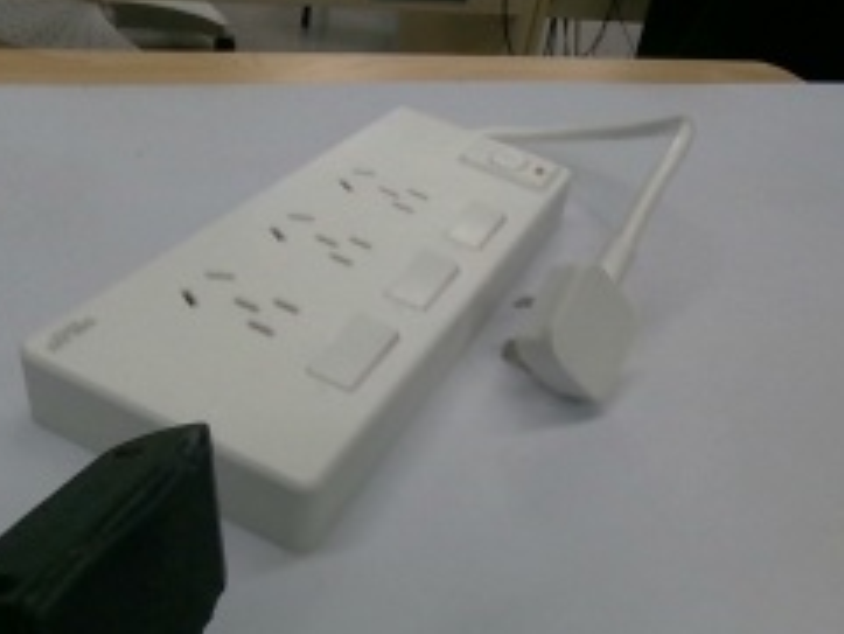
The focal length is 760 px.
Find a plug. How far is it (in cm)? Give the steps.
Position in the image: (569, 348)
Opposite edges: (546, 388), (615, 282)
Span in the image = sqrt((615 - 546)^2 + (388 - 282)^2) = 126 px
Actual span ≈ 4.0 cm
Depth = focal length * actual span / span in the image = 760 * 4.0 / 126 = 24.1 cm
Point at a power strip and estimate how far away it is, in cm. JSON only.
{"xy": [285, 331], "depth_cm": 21.1}
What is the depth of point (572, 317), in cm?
23.2
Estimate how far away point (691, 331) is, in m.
0.30
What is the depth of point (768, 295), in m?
0.34
